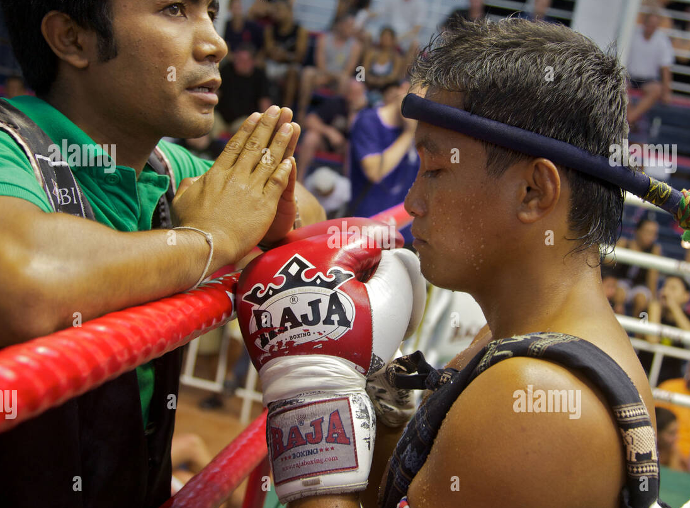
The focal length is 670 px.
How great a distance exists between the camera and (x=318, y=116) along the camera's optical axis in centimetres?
710

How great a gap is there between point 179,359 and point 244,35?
21.1 ft

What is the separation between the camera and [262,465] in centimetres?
175

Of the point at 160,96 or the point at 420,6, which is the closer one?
the point at 160,96

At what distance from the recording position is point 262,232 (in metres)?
1.30

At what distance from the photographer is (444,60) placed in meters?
1.29

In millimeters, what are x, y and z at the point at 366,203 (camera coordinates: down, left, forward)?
(-338, -146, 4471)

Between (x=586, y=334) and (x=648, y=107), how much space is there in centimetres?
743

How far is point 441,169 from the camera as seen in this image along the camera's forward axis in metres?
1.25

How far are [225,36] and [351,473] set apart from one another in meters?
7.14

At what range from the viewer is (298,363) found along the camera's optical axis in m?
1.11

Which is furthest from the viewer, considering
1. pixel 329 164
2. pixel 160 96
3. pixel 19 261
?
pixel 329 164

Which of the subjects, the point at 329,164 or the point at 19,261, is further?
the point at 329,164

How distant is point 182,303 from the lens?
1.02 m

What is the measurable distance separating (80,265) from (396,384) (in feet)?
2.10

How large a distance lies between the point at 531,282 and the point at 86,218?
32.1 inches

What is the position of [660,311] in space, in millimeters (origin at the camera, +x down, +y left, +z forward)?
(431, -2385, 5001)

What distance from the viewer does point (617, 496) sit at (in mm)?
999

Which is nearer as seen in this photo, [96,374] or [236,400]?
[96,374]

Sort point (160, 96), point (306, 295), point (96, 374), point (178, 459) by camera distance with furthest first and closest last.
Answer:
point (178, 459)
point (160, 96)
point (306, 295)
point (96, 374)

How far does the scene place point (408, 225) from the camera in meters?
3.62

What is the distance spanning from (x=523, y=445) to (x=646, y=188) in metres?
0.56

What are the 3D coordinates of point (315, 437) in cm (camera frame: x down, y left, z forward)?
(29, 5, 107)
